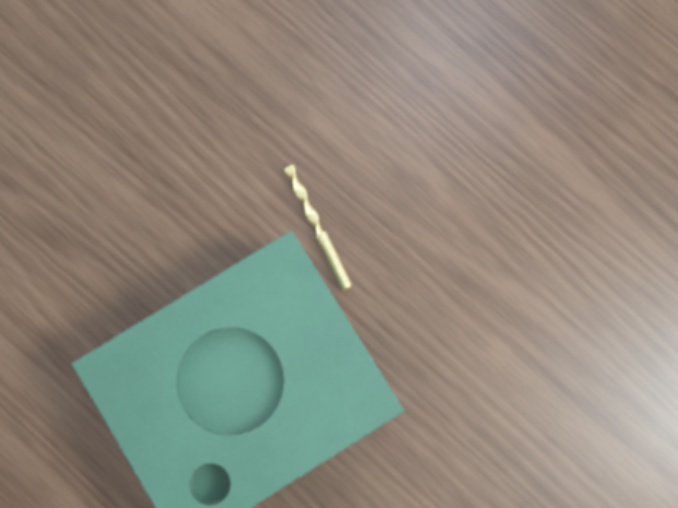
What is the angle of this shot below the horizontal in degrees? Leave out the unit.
80
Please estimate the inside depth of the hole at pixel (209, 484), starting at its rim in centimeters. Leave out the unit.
0.8
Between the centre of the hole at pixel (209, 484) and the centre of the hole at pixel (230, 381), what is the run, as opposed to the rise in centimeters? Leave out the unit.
3.5
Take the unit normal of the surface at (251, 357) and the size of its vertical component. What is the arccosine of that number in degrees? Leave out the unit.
0
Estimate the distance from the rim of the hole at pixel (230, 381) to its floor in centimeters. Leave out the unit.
0.4
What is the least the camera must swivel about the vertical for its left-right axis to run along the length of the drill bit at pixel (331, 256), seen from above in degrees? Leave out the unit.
64
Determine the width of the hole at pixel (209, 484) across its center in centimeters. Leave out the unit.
1.4
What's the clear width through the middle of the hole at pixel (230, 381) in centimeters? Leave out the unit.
3.7
